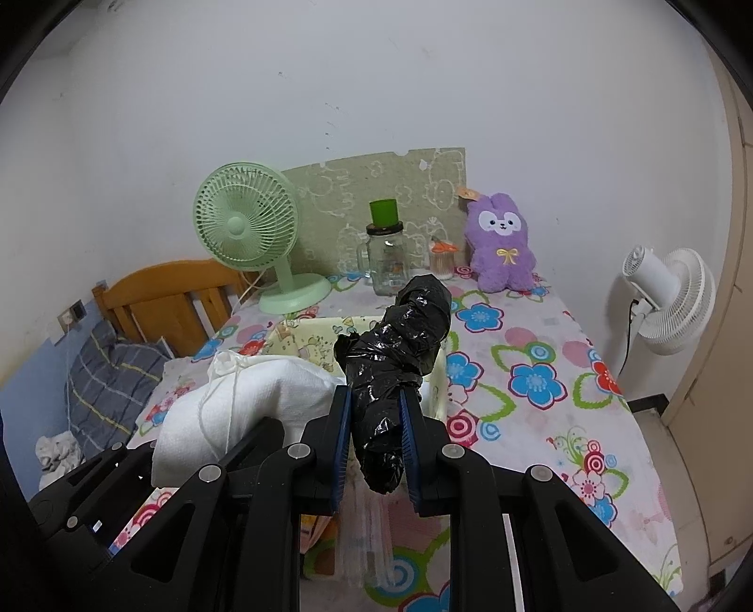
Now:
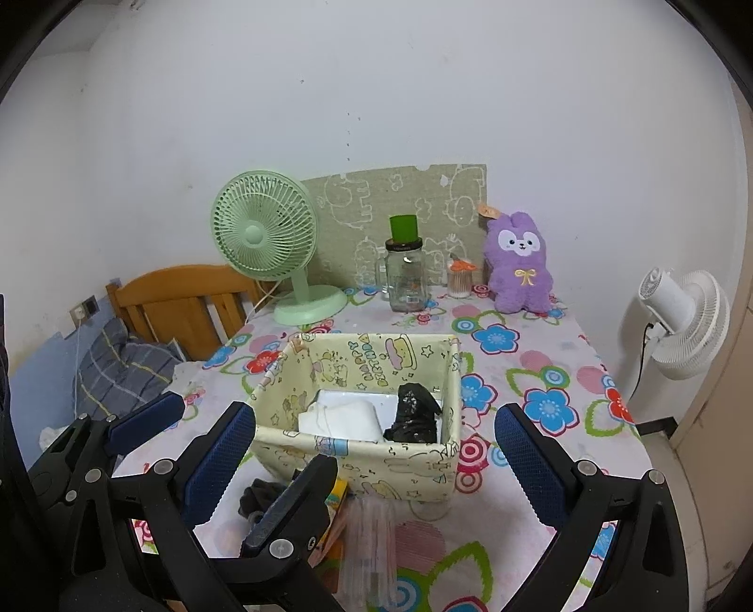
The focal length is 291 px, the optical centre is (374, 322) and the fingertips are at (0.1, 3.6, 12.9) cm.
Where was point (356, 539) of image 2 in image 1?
[350, 518]
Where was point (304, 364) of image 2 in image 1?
[290, 350]
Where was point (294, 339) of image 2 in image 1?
[279, 326]
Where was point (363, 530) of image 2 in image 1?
[357, 508]
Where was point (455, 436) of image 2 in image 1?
[441, 412]
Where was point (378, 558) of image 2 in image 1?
[373, 537]
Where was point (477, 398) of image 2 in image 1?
[464, 375]
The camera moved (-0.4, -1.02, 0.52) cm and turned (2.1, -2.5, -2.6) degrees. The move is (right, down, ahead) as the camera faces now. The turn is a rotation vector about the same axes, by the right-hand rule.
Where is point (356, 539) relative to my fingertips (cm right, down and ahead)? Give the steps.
In image 1: (350, 518)
Lens distortion: too large to triangulate
Depth by eye ≈ 19.6 cm
Right of the camera ≈ -1.6 cm
Down from the camera ≈ 18.4 cm
From the fingertips = (right, down, depth) - fingertips = (-1.6, 18.4, 19.6) - (0.1, 3.6, 12.9) = (-1.7, 14.8, 6.7) cm
If I closed now, would that point be between the fingertips? no
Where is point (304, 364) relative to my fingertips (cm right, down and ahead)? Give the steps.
In image 1: (290, 350)
Lens distortion: small
With the camera's turn undone = (290, 350) rotated by (-2.1, 2.5, 2.6) degrees = (302, 357)
Parallax in y = 357 - 364 = -7 px, too small to triangulate
Depth by eye ≈ 35.4 cm
Right of the camera ≈ -8.7 cm
Down from the camera ≈ 5.2 cm
From the fingertips = (right, down, depth) - fingertips = (-8.7, 5.2, 35.4) - (0.1, 3.6, 12.9) = (-8.8, 1.6, 22.5) cm
If I closed now, would that point be between the fingertips? no
